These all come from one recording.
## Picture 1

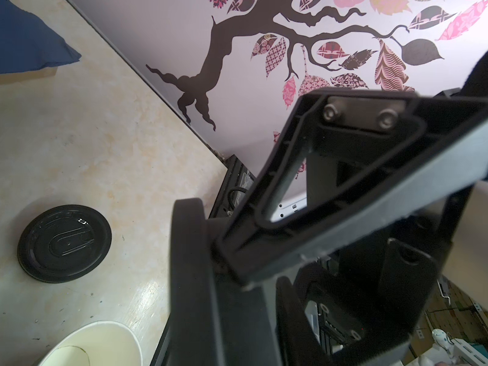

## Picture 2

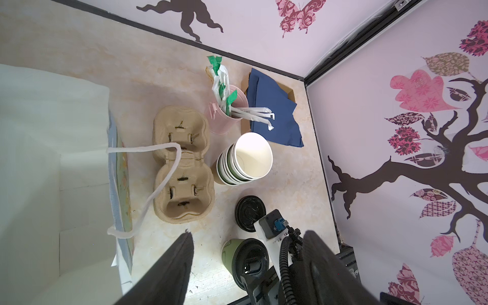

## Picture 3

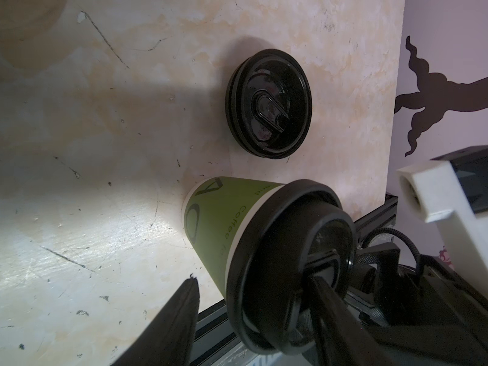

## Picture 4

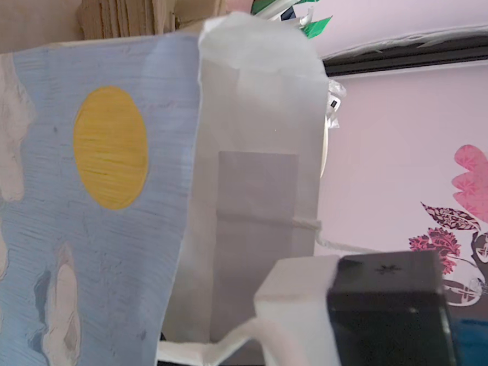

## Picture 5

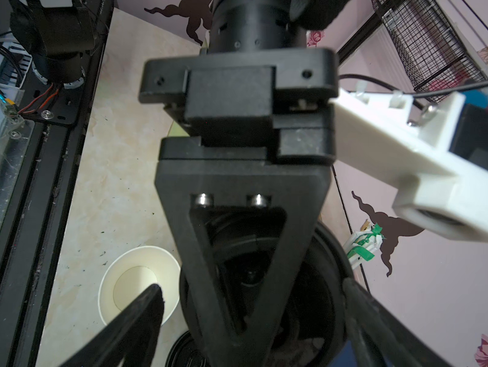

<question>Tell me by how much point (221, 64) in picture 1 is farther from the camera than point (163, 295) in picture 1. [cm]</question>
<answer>approximately 19.4 centimeters</answer>
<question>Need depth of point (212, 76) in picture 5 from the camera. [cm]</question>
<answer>approximately 6.5 centimeters</answer>
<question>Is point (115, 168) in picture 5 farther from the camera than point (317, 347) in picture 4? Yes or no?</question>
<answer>yes</answer>
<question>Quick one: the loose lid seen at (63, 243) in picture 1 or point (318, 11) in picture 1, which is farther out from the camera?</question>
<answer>point (318, 11) in picture 1</answer>
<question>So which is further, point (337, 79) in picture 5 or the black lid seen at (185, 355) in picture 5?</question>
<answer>the black lid seen at (185, 355) in picture 5</answer>
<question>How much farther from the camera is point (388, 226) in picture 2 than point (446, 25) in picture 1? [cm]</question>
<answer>17.0 centimeters</answer>
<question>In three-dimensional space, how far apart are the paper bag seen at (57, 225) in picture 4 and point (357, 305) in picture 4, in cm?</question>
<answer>approximately 7.9 centimeters</answer>
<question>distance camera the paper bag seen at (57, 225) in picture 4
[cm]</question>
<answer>approximately 9.6 centimeters</answer>
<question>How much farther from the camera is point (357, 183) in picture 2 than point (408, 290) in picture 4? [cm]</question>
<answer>59.9 centimeters</answer>
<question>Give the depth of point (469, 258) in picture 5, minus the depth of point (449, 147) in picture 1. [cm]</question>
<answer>40.9 centimeters</answer>
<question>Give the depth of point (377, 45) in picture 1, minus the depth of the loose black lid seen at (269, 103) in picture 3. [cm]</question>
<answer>27.4 centimeters</answer>
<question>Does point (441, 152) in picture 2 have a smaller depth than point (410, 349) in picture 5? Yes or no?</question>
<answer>no</answer>
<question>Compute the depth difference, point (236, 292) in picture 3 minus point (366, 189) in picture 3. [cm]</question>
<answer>approximately -32.2 centimeters</answer>
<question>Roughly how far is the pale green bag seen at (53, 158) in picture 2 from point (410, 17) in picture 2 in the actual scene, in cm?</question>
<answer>approximately 104.2 centimeters</answer>
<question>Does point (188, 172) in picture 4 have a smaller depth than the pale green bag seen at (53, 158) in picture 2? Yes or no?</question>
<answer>yes</answer>
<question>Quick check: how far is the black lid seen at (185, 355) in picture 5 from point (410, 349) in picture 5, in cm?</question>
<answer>approximately 36.1 centimeters</answer>
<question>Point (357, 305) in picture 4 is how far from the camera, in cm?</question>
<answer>approximately 9.4 centimeters</answer>
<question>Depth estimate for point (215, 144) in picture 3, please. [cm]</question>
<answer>approximately 19.5 centimeters</answer>
